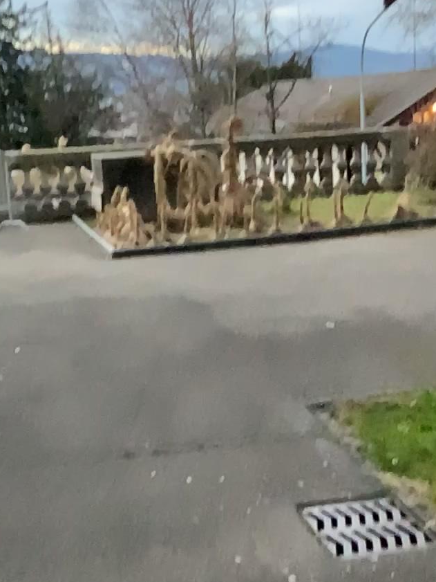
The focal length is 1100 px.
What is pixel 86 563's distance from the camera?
12.3 feet

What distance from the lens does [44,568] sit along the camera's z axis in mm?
3736

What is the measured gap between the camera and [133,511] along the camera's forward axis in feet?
13.9

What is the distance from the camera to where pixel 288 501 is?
4.26 meters
